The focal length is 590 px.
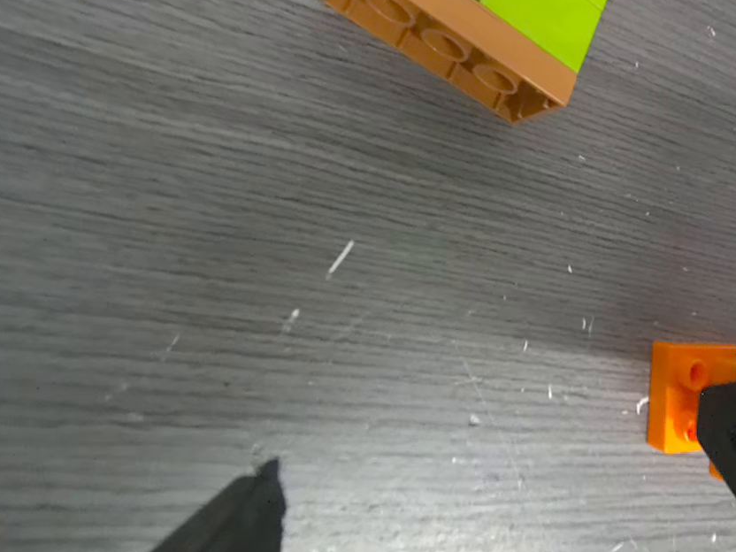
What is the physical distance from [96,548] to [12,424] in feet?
0.099

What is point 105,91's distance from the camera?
0.494ft

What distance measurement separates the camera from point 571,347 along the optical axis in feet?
0.593

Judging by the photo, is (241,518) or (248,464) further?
(248,464)

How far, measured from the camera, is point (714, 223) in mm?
193

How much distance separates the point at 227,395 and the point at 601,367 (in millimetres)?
107

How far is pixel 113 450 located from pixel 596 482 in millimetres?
129

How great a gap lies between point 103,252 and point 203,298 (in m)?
0.022

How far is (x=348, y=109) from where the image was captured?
162 millimetres

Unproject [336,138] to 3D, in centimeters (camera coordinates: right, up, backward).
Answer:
(-0.7, 3.4, -16.2)

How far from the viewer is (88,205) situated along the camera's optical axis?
0.151 meters

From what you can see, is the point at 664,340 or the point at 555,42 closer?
the point at 555,42

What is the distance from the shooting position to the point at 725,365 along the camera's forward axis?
15.8cm

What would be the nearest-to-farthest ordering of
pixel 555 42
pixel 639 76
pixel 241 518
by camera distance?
pixel 241 518, pixel 555 42, pixel 639 76

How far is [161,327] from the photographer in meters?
0.156

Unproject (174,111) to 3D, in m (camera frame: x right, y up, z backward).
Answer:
(-0.043, 0.037, -0.153)

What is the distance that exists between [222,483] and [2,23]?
105 mm

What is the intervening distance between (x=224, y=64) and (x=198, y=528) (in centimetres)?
10.0

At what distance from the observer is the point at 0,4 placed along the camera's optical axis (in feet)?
0.477

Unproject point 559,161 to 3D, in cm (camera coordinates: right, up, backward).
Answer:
(6.0, 3.3, -17.7)

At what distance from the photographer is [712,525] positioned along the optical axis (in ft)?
0.647

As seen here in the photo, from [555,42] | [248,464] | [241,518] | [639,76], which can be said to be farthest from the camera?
[639,76]

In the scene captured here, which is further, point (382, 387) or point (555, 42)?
point (382, 387)
